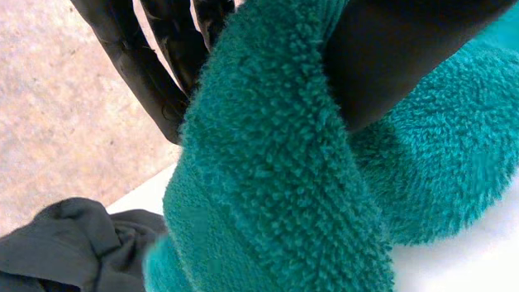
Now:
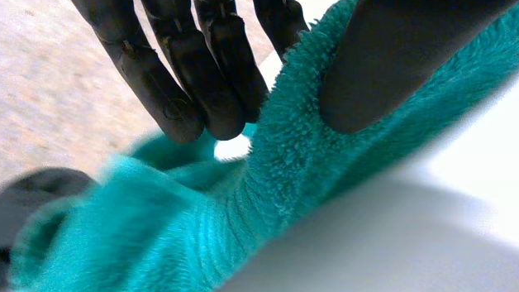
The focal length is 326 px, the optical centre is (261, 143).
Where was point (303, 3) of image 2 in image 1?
hidden
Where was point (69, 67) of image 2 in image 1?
[93, 66]
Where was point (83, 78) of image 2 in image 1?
[103, 80]
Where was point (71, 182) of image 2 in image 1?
[91, 215]
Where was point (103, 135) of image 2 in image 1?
[106, 132]
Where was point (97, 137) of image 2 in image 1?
[100, 133]
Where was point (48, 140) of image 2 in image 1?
[56, 125]
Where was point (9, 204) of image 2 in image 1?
[46, 232]
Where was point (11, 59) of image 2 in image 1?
[43, 47]
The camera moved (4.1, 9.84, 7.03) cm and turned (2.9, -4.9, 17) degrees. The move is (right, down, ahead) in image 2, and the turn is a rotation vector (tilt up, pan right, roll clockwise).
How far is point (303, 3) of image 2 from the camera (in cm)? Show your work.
Same point in image 1: hidden, so can't triangulate
Depth by eye ≈ 65.5 cm
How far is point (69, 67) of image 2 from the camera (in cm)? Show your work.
Same point in image 1: (93, 66)
Lens distortion: small
Without the rotation = (93, 66) rotated by (-2.9, 4.9, -17) degrees = (116, 132)
Disparity in y = 132 - 67 = 65 px
Pixels from centre = 132 - 143 = -11 px
Depth = (focal length · move down - pixels from centre · move ahead) / disparity = (326 · 9.84 - (-11) · 7.03) / 65 = (3207.84 - (-77.33)) / 65 = 3285.17 / 65 = 50.5 cm
